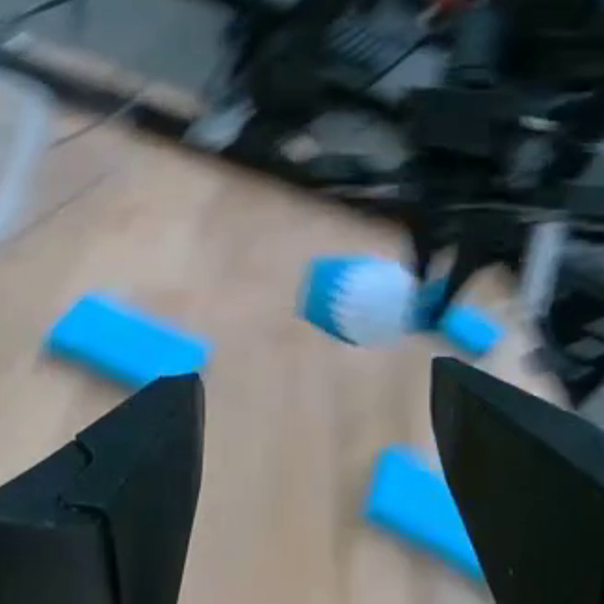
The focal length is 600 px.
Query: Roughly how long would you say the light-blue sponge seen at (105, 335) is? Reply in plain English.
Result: That's around 9.9 cm.
